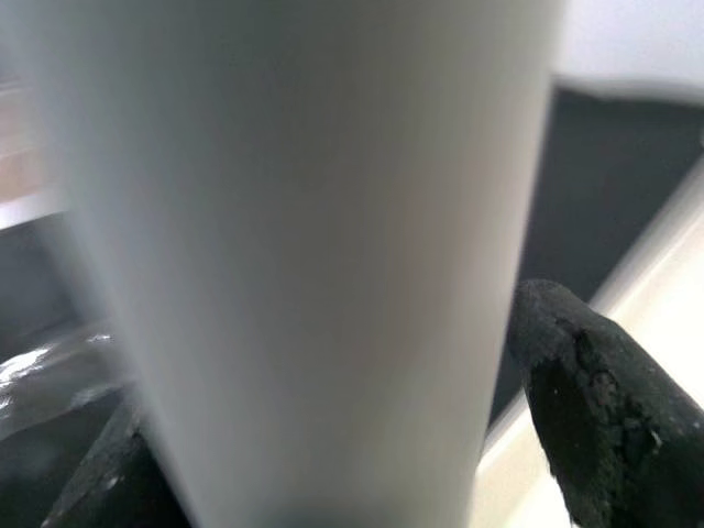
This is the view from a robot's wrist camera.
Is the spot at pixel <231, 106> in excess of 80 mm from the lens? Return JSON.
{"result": false}
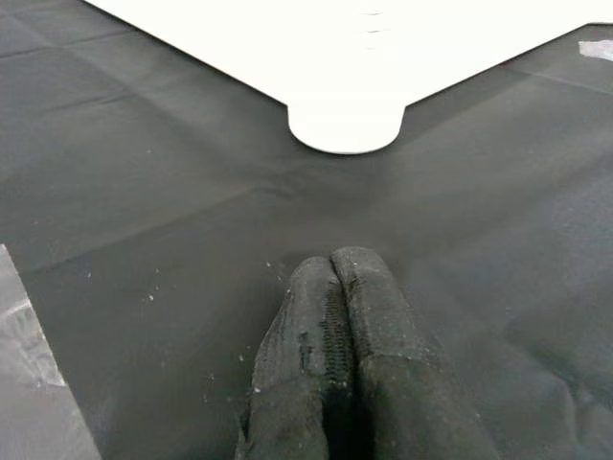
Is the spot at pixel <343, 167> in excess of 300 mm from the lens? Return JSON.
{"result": false}
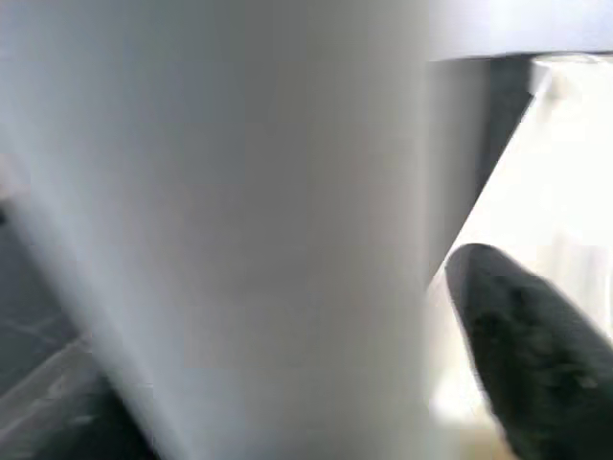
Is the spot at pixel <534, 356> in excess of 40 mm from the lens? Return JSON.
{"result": true}
